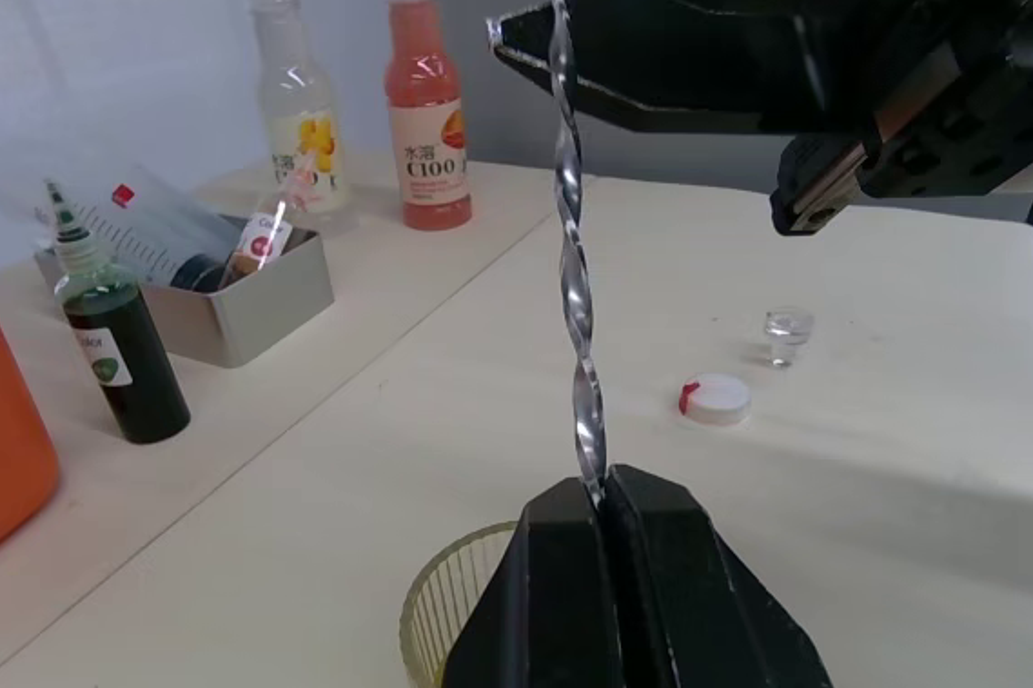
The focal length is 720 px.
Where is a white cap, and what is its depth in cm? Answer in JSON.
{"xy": [712, 398], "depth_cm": 39.0}
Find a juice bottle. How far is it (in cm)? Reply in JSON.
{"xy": [422, 86], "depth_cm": 57.5}
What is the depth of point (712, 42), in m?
0.132
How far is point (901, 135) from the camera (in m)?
0.134
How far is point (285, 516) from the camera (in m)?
0.352
